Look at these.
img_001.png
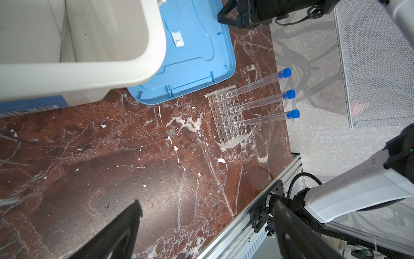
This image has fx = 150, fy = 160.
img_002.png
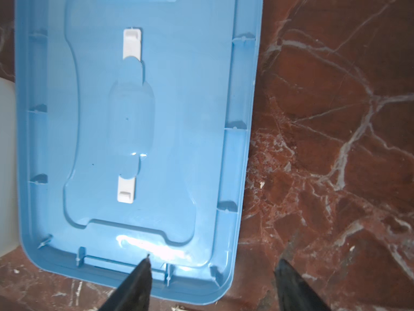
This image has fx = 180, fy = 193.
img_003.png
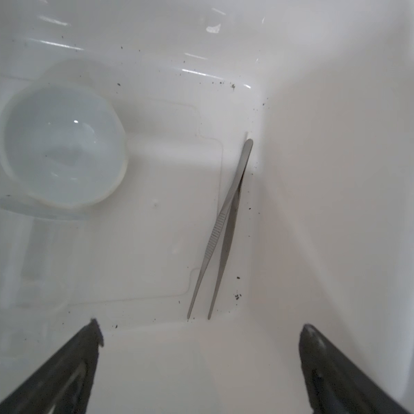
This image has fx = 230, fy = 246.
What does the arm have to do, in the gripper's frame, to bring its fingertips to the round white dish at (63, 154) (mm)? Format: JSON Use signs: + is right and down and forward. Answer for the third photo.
{"right_mm": -84, "down_mm": -49, "forward_mm": 86}
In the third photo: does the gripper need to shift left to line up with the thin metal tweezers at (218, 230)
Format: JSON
{"result": false}
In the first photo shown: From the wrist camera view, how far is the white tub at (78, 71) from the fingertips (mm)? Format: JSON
{"result_mm": 105}
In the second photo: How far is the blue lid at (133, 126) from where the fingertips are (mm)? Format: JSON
{"result_mm": 152}
